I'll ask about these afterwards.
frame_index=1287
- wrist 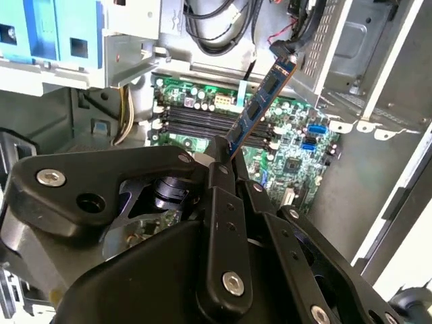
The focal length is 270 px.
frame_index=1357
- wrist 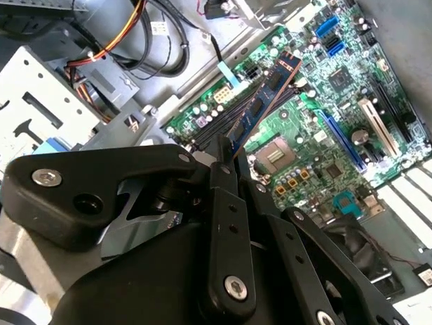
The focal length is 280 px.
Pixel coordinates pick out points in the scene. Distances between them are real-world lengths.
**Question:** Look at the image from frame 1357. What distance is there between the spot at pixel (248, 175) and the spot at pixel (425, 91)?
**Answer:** Between the spot at pixel (248, 175) and the spot at pixel (425, 91), the distance is 25.0 cm.

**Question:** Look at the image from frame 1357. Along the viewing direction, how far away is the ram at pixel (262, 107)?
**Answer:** The z-distance from the camera to the ram at pixel (262, 107) is 14.3 cm.

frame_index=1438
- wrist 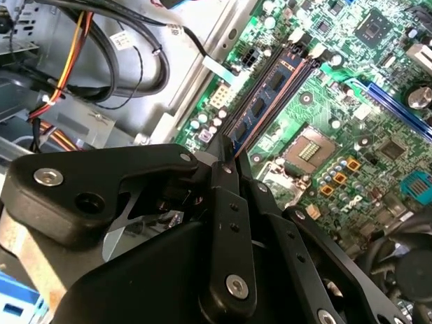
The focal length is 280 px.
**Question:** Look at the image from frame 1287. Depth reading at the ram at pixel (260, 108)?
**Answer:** The ram at pixel (260, 108) lies at roughly 13.9 cm from the camera.

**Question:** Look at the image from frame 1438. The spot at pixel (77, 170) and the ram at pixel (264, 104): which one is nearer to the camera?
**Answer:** Measured from the camera, the closer of the spot at pixel (77, 170) and the ram at pixel (264, 104) is the spot at pixel (77, 170).

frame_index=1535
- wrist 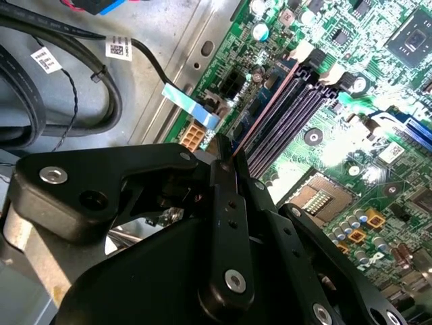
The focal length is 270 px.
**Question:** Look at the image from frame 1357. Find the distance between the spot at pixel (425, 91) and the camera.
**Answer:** The spot at pixel (425, 91) lies at roughly 27.6 cm from the camera.

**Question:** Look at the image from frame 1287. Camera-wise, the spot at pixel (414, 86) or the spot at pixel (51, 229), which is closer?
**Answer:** Between the spot at pixel (414, 86) and the spot at pixel (51, 229), the one that comes first in depth is the spot at pixel (51, 229).

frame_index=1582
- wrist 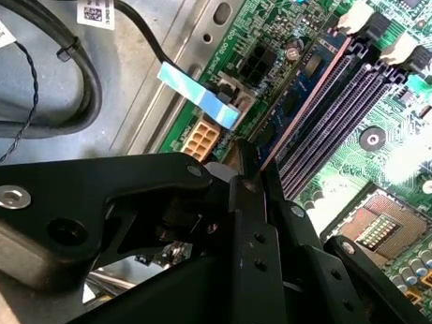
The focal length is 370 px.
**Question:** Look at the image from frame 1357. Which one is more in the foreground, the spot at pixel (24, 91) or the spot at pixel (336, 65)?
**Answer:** Depth-wise, of the spot at pixel (24, 91) and the spot at pixel (336, 65), the nearer is the spot at pixel (24, 91).

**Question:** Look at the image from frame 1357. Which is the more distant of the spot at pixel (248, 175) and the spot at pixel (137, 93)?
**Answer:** Seen from the camera, of the spot at pixel (248, 175) and the spot at pixel (137, 93) the further one is the spot at pixel (137, 93).

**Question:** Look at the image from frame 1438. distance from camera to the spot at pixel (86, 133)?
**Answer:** The depth of the spot at pixel (86, 133) is 22.9 cm.

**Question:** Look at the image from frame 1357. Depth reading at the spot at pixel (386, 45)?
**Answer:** The camera sees the spot at pixel (386, 45) at a depth of 28.1 cm.

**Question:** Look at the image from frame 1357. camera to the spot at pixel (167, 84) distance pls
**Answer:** Relative to the camera, the spot at pixel (167, 84) sits at a depth of 33.1 cm.

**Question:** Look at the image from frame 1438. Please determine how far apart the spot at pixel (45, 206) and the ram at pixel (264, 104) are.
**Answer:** The straight-line distance between the spot at pixel (45, 206) and the ram at pixel (264, 104) is 20.9 cm.

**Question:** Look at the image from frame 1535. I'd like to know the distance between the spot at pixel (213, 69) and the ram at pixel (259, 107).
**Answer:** In the real scene, the spot at pixel (213, 69) and the ram at pixel (259, 107) are separated by 3.4 cm, point to point.

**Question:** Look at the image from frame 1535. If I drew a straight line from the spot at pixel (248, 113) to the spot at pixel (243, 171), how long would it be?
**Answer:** Taking depth into account, the spot at pixel (248, 113) and the spot at pixel (243, 171) are 4.4 cm apart.

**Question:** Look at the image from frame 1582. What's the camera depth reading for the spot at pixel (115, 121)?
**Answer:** The spot at pixel (115, 121) has a depth from the camera of 18.7 cm.

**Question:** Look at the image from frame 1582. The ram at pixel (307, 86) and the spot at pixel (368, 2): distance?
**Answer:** Taking depth into account, the ram at pixel (307, 86) and the spot at pixel (368, 2) are 3.8 cm apart.

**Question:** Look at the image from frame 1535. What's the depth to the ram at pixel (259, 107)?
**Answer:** Relative to the camera, the ram at pixel (259, 107) sits at a depth of 15.7 cm.

